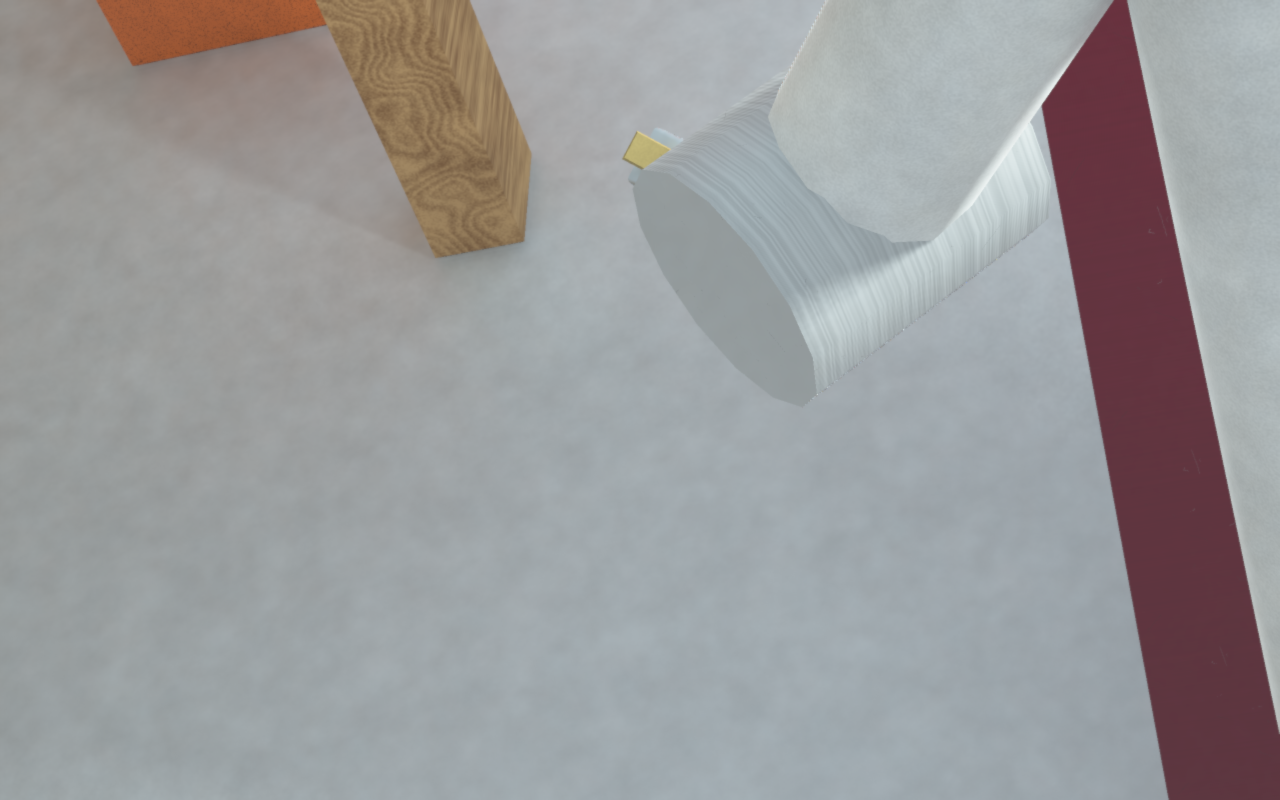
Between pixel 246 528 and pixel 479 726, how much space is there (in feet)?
1.266

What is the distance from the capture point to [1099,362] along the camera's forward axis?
119.3cm

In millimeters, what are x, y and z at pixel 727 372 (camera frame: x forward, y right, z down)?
(2188, 86, -27)

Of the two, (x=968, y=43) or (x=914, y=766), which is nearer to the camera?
(x=968, y=43)

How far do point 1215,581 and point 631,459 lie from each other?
890 mm

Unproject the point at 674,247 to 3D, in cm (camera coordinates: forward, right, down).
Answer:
(59.8, 0.9, -4.1)

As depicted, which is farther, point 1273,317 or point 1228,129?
point 1273,317

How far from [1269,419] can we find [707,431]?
1.600 meters

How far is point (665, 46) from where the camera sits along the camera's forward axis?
2567 mm

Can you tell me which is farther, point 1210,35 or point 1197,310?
point 1197,310

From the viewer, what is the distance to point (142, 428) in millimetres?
2365

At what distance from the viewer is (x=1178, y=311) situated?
1164 mm

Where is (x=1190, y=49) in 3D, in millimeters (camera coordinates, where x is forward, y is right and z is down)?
(473, 117, -74)

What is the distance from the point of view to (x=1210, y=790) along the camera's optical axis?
1.489 metres

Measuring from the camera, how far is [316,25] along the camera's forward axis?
9.117 feet

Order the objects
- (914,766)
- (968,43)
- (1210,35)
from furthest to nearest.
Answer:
1. (914,766)
2. (968,43)
3. (1210,35)

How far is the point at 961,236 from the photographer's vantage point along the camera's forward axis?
573 mm

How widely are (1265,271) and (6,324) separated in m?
2.216

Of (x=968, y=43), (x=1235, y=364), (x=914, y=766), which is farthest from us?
(x=914, y=766)

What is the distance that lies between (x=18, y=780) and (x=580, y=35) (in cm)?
108.3

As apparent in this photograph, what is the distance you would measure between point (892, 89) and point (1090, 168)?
599 mm

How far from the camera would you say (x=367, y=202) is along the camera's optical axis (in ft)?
8.272

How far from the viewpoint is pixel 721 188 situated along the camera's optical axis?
557 mm
